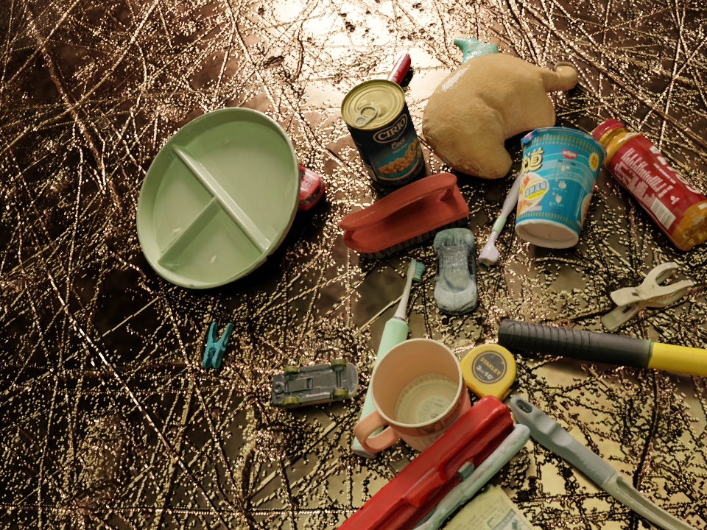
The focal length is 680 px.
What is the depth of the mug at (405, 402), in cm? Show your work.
Edge pixels: (368, 397), (469, 397)
Real span across the line of sight ≈ 9.6 cm
Apparent span = 469 - 368 = 101 px
Depth = focal length × real span / apparent span = 680 × 9.6 / 101 = 64.6 cm
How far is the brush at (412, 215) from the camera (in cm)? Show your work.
Edge pixels: (343, 242), (461, 193)
Real span across the line of sight ≈ 14.6 cm
Apparent span = √((461 - 343)² + (242 - 193)²) = 128 px
Depth = focal length × real span / apparent span = 680 × 14.6 / 128 = 77.6 cm
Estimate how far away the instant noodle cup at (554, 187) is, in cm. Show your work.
Edge pixels: (558, 126), (558, 248)
Real span across the line of sight ≈ 13.6 cm
Apparent span = 248 - 126 = 122 px
Depth = focal length × real span / apparent span = 680 × 13.6 / 122 = 75.8 cm
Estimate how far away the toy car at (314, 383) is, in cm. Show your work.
Edge pixels: (271, 390), (358, 377)
Real span across the line of sight ≈ 9.1 cm
Apparent span = √((358 - 271)² + (390 - 377)²) = 88 px
Depth = focal length × real span / apparent span = 680 × 9.1 / 88 = 70.3 cm
